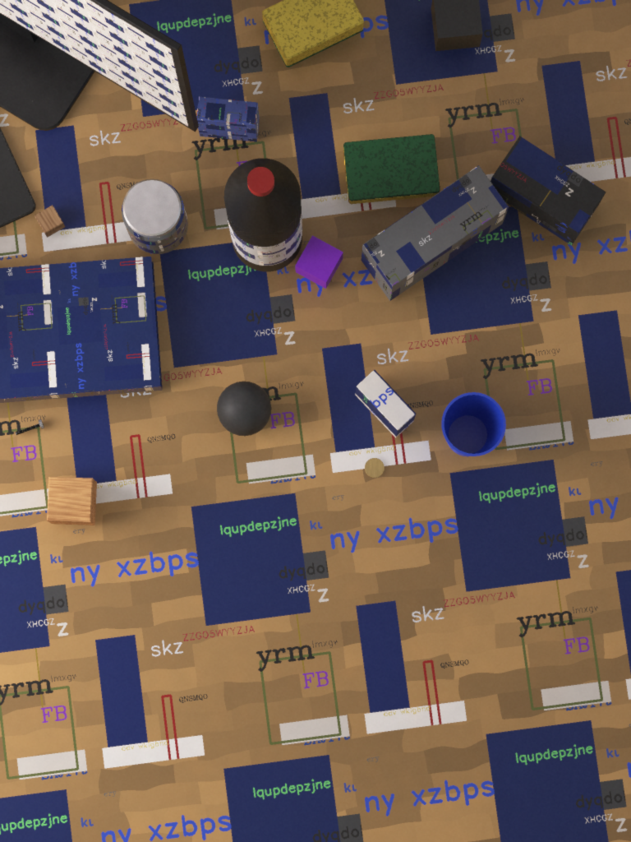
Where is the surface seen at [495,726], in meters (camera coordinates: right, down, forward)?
(0.218, 0.370, 2.738)

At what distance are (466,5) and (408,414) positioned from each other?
1.697 ft

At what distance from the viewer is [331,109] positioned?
2832 mm

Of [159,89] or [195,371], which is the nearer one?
[159,89]

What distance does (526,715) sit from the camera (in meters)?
2.739

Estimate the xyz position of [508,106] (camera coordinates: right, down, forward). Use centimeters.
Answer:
(24.3, -39.4, 283.2)

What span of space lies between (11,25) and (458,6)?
1.823 ft

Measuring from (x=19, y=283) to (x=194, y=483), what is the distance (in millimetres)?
326

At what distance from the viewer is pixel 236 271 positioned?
110.50 inches

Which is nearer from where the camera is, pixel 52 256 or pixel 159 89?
pixel 159 89

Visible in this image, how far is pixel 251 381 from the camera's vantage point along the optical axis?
9.153 ft

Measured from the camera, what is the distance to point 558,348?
9.167ft

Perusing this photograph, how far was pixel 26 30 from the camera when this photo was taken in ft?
9.155

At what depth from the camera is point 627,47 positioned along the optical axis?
2841 millimetres

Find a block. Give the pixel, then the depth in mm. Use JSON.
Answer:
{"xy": [456, 24], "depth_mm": 2788}

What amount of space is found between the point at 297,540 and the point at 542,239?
19.04 inches

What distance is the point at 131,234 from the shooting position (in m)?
2.738
